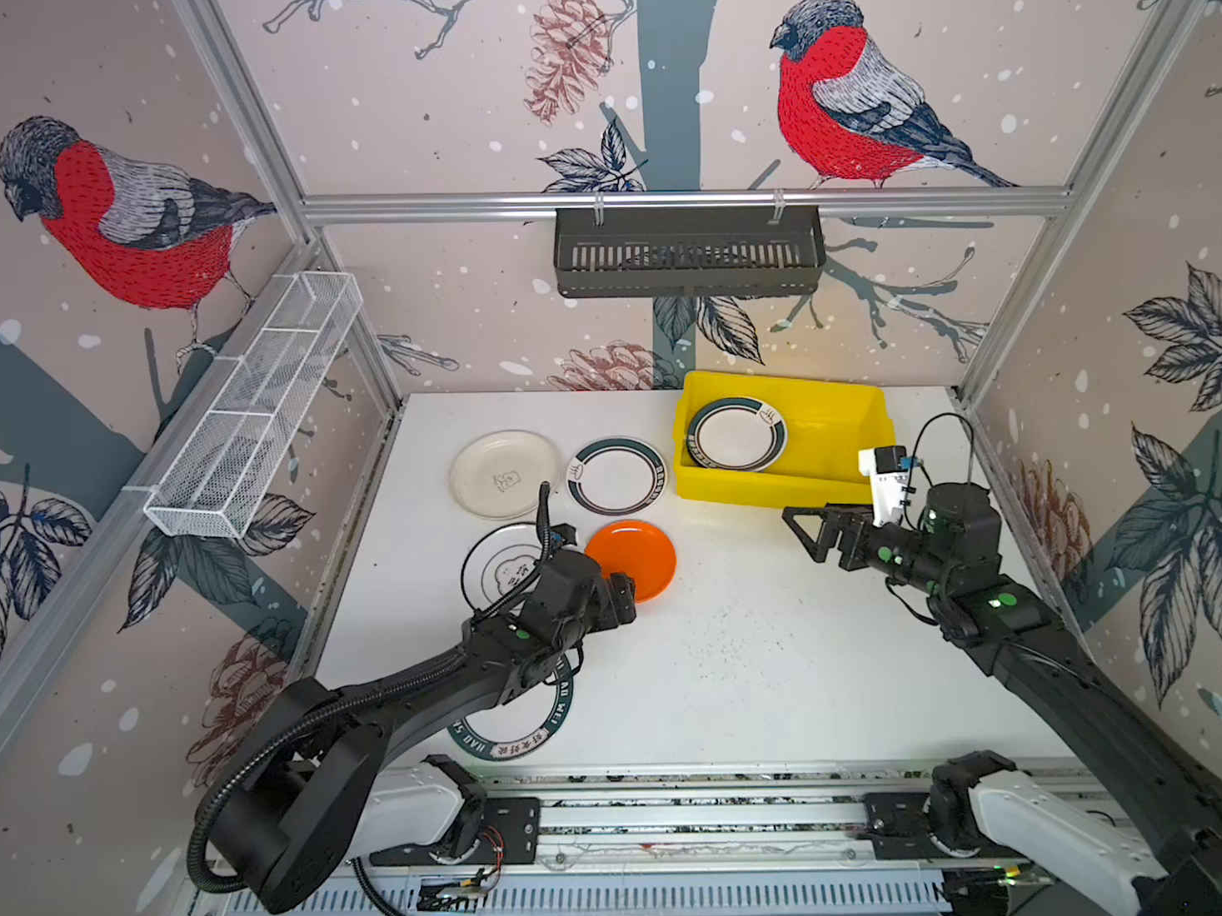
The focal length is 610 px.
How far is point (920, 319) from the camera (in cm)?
117.2
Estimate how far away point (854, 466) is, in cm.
71.4
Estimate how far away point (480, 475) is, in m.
1.112
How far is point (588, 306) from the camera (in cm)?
115.4
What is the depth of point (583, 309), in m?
1.154
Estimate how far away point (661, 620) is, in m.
0.936
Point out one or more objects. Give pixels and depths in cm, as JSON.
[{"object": "small green rimmed plate", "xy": [613, 476], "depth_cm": 111.0}]
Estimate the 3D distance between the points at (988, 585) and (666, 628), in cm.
46.6
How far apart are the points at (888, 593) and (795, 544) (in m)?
0.321
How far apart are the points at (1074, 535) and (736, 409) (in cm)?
59.2
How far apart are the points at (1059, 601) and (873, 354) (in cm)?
54.9
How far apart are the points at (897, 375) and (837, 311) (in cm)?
21.8
